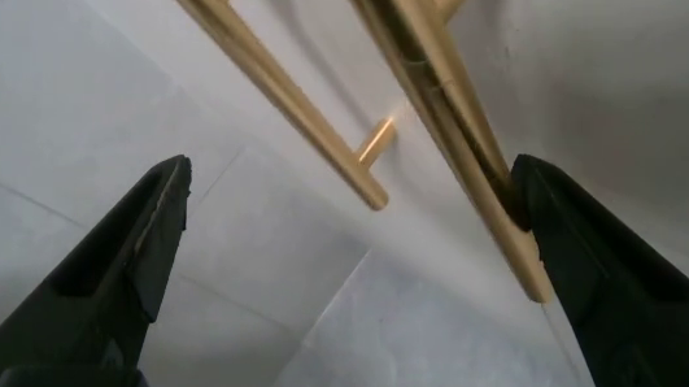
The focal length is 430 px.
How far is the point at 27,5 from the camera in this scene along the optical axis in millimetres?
392

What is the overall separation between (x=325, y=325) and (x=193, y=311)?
286mm

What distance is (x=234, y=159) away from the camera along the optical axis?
0.607 meters

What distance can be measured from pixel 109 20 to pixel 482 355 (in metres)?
0.686

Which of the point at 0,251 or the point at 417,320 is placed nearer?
the point at 0,251

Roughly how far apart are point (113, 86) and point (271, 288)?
422 millimetres

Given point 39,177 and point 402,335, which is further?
point 402,335

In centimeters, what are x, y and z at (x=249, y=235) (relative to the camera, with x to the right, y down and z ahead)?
(-15.1, 6.7, 67.7)

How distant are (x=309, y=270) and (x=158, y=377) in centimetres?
30.0

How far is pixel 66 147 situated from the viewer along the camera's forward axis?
1.550 feet

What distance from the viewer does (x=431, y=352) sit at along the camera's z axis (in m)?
0.729

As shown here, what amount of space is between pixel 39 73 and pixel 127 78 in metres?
0.087

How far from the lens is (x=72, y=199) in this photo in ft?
1.620

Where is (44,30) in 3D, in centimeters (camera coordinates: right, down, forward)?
(-30.6, -16.6, 41.0)

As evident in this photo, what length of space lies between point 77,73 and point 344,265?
1.836 feet

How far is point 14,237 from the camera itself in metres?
0.471

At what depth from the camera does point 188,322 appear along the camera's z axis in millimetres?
660

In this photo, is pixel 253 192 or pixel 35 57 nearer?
pixel 35 57

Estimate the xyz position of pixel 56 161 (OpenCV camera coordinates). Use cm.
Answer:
(-33.3, -3.7, 47.1)

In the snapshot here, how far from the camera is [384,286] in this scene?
828 mm

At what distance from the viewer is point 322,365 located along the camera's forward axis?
2.692ft
